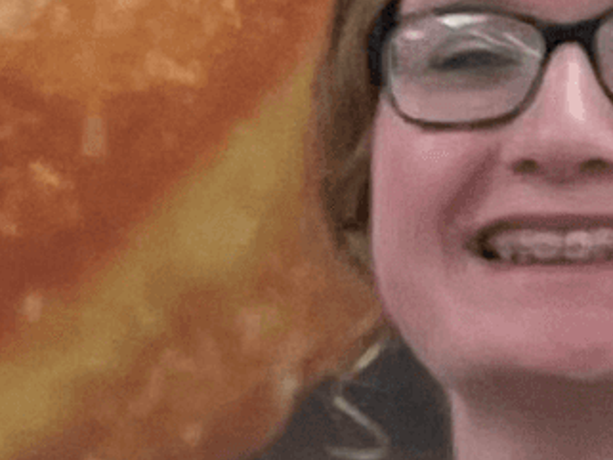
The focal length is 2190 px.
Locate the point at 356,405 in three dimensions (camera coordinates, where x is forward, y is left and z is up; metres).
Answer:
(1.30, -0.03, -0.10)

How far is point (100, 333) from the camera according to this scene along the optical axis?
1281 millimetres

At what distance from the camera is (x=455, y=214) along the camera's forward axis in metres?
0.64

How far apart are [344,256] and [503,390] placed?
153 mm

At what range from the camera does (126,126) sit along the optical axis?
126 centimetres

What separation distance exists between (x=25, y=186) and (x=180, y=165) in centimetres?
9

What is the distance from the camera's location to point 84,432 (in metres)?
1.29

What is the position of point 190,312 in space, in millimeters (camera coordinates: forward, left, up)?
(1283, 68, -48)

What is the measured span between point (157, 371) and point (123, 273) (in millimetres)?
61

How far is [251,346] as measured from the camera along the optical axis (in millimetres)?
1288

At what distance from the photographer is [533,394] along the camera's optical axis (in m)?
0.63

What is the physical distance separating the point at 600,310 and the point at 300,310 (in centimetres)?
68

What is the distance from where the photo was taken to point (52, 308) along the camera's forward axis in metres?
1.28

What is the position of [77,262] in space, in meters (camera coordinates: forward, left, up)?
(1.27, 0.13, -0.02)

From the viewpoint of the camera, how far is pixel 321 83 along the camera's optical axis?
753mm

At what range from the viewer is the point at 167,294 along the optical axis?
4.20 ft
